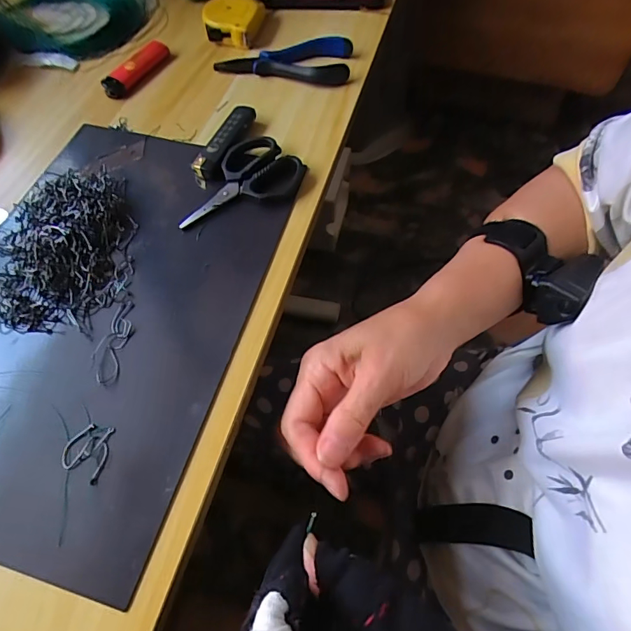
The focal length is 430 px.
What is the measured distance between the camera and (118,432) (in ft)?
0.78

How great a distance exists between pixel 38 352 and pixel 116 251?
0.08m

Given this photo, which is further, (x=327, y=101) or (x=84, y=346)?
(x=327, y=101)

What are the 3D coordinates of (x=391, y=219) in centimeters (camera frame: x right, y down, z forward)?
(25.0, -31.6, 141.4)

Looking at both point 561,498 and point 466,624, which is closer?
point 561,498

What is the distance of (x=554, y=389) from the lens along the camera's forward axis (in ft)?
1.08

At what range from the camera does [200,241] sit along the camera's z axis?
0.998 feet

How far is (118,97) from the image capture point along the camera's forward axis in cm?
37.7

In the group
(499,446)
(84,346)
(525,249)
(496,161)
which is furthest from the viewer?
(496,161)

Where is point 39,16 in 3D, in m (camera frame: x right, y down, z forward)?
(-0.285, -0.308, 0.436)

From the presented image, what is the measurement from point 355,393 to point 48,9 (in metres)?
0.52

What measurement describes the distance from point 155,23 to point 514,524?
56.9cm

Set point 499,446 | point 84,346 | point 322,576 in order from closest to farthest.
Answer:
point 322,576
point 84,346
point 499,446

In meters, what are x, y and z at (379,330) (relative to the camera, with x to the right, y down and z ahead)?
(0.039, 0.009, 0.267)

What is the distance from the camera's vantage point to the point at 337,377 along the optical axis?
0.880ft

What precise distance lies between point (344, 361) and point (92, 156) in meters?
0.26

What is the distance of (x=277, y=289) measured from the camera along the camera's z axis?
11.23 inches

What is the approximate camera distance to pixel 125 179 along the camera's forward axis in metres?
0.33

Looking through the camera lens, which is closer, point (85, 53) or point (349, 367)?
point (349, 367)

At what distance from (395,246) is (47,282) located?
1186 mm

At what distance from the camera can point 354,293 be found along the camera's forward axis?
1253mm

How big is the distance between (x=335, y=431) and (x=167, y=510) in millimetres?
97

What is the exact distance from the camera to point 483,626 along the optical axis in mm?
369
